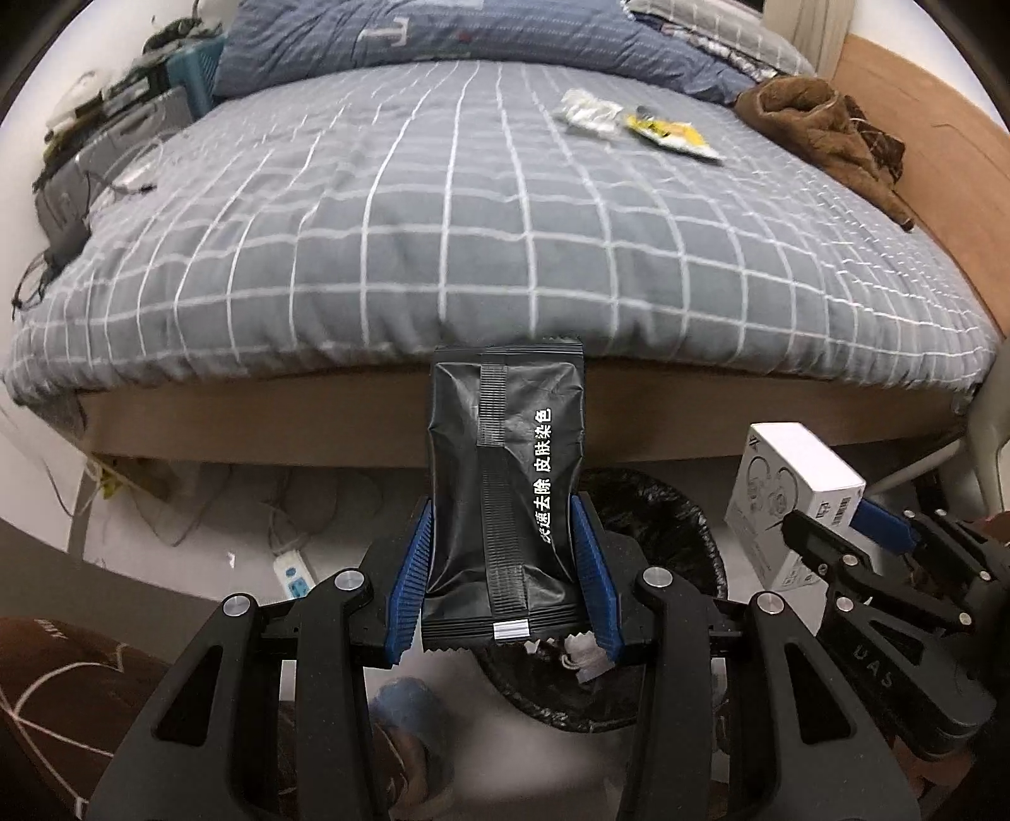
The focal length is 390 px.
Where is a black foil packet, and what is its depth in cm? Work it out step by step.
Position in the image: (506, 423)
Opposite edges: (433, 495), (572, 493)
Span in pixels = √((572 - 433)² + (495 - 493)²) = 139 px
Actual span ≈ 4.3 cm
Depth = focal length × actual span / span in pixels = 390 × 4.3 / 139 = 12.1 cm
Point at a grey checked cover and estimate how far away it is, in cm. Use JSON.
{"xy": [391, 212], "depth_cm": 20.5}
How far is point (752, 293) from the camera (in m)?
0.21
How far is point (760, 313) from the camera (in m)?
0.22
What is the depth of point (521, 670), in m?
0.36
